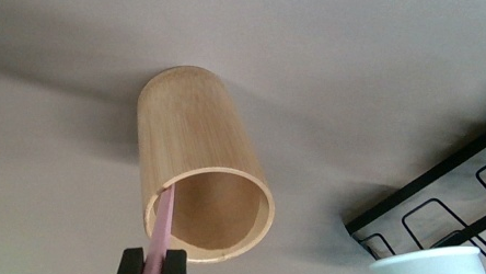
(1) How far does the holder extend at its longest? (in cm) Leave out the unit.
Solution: 14.2
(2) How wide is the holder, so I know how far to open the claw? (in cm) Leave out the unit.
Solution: 7.2
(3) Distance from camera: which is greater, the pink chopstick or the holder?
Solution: holder
